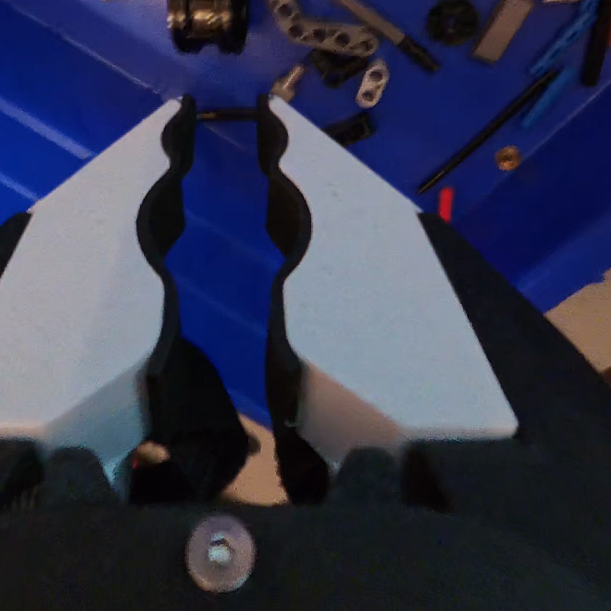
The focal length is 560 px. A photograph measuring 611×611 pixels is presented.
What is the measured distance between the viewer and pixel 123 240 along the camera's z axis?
0.09 meters

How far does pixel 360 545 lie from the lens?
0.190 ft

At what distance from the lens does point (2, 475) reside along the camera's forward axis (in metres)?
0.06

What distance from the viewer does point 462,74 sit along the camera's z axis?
0.630ft

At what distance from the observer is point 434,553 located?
0.06m

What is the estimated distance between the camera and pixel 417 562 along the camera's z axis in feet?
0.19

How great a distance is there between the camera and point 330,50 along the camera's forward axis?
7.38 inches

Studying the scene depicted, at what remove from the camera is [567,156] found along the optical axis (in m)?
0.20

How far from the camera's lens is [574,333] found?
0.906 feet
